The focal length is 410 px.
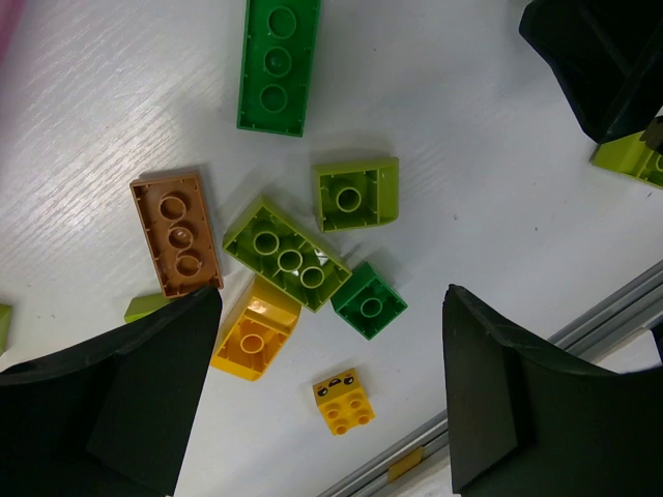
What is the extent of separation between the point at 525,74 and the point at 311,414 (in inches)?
9.96

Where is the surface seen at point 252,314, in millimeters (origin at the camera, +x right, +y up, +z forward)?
(-43, -34, 222)

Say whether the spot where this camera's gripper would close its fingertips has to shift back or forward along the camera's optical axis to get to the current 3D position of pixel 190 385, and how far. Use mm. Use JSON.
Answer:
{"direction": "back", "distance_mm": 23}

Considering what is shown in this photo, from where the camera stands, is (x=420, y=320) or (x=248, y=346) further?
(x=420, y=320)

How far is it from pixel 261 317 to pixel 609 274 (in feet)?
0.821

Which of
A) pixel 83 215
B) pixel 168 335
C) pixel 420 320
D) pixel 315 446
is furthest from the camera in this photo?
pixel 315 446

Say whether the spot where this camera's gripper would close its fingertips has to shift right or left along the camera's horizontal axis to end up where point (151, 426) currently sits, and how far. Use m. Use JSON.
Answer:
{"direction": "left", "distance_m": 0.040}

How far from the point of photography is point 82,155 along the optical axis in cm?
19.2

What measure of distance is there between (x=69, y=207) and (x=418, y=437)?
28.6cm

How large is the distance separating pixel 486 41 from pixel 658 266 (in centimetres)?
22.1

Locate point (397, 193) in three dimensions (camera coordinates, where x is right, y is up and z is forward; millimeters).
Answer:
(35, 31, 216)

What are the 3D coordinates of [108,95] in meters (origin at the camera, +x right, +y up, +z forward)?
(-0.102, 0.072, 0.184)

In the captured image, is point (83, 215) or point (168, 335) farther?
point (83, 215)

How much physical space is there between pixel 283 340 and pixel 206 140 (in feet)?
0.376

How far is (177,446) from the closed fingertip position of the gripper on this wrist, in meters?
0.064

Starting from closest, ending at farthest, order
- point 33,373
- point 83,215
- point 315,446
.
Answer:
point 33,373 → point 83,215 → point 315,446

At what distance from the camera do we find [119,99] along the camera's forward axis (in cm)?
18.6

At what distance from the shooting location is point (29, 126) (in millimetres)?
183

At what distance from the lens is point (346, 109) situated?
0.208 meters

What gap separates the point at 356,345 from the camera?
0.887ft

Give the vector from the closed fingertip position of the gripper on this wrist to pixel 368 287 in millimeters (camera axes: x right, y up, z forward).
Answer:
(27, -4, 88)

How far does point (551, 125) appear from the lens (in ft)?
0.771

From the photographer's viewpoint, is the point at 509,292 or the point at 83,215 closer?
the point at 83,215

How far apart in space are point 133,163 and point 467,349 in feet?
0.574

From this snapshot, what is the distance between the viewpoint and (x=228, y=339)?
22.9 centimetres

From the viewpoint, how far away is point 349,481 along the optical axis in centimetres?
32.5

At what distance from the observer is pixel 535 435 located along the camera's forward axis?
68mm
